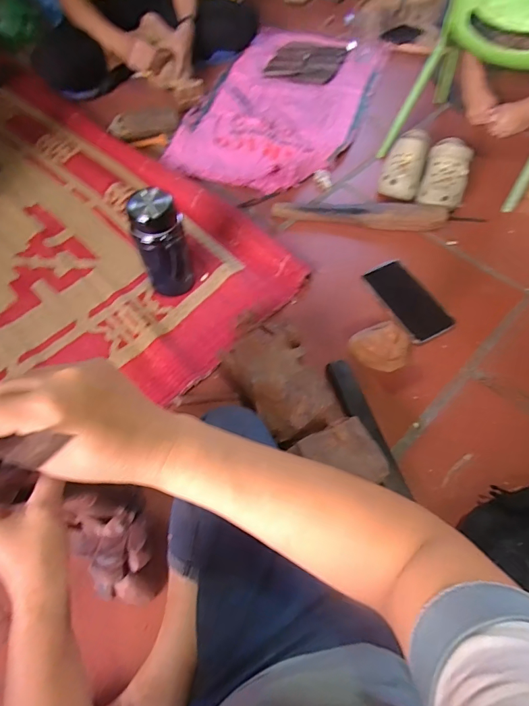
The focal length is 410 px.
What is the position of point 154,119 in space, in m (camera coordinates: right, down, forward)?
(-0.297, -0.627, 1.090)

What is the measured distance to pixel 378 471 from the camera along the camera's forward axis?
1.907ft

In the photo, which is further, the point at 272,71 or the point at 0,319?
the point at 272,71

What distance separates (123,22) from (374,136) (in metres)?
0.837

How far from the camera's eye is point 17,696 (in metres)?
0.286

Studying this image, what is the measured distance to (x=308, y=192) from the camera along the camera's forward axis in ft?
3.355

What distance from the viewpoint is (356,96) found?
1.190 meters

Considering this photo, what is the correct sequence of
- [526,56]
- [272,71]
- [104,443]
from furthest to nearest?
[272,71]
[526,56]
[104,443]

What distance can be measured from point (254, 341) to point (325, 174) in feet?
1.833

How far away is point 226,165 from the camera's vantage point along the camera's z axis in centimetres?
104.9

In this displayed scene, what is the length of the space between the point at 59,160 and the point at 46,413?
43.55 inches

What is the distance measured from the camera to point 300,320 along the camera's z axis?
2.727 ft

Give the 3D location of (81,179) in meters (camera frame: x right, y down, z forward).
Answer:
(-0.473, -0.447, 1.047)

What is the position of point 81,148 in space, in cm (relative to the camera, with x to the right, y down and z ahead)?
(-49.3, -55.3, 109.5)

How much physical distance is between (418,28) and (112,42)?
0.990 m

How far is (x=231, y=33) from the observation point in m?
1.290

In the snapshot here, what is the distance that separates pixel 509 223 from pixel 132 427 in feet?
3.244

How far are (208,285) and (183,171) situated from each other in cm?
36.1

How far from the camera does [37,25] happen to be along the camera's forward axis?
50.17 inches

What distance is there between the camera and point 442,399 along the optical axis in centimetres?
73.4

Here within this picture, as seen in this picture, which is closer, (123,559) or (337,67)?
(123,559)

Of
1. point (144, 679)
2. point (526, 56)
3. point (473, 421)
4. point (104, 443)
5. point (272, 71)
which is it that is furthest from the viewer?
point (272, 71)

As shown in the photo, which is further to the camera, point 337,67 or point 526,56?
point 337,67
